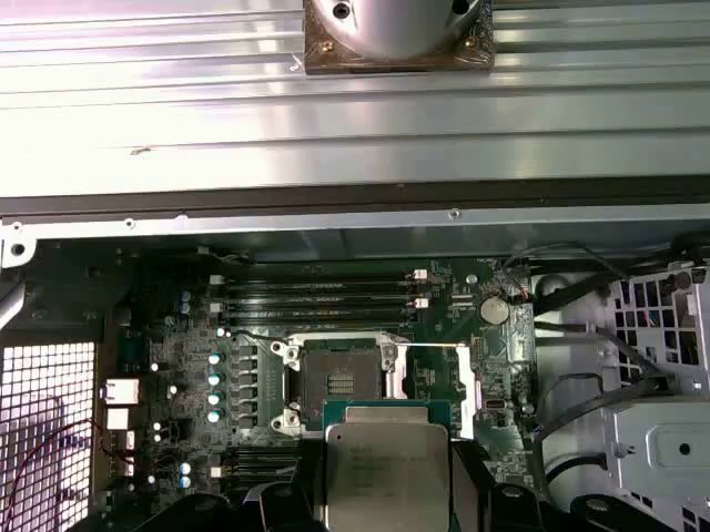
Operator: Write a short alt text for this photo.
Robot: Gripper holding a processor over a computer motherboard
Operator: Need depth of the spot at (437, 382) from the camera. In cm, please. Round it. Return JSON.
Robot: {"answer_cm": 32}
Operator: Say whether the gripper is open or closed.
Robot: Closed on an object
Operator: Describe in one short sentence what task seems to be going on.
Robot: A robot seems to be installing a processor in a motherboard socket or removing it.
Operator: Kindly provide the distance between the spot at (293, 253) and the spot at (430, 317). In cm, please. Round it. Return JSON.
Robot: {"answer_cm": 11}
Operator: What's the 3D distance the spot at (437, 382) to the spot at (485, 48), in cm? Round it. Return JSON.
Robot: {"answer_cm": 28}
